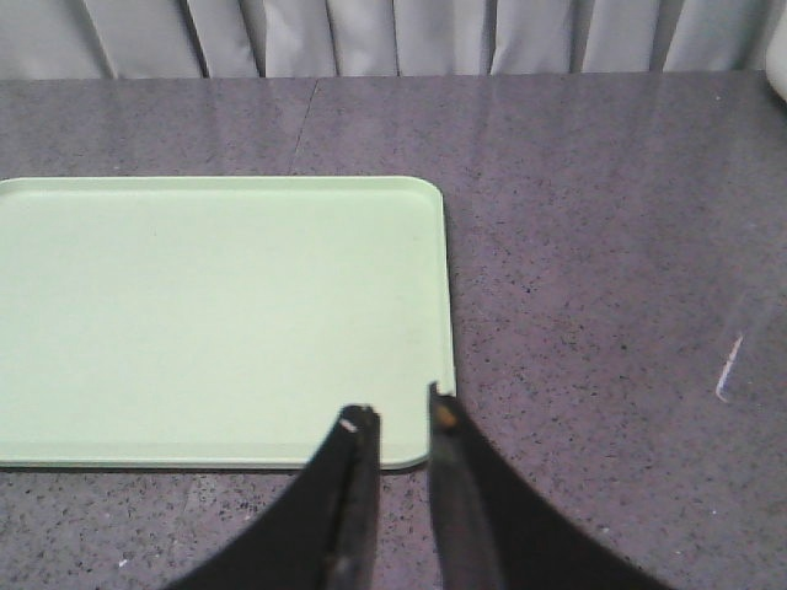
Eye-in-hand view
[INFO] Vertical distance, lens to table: 27.0 cm.
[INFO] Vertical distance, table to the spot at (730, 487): 0.0 cm.
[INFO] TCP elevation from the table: 17.0 cm.
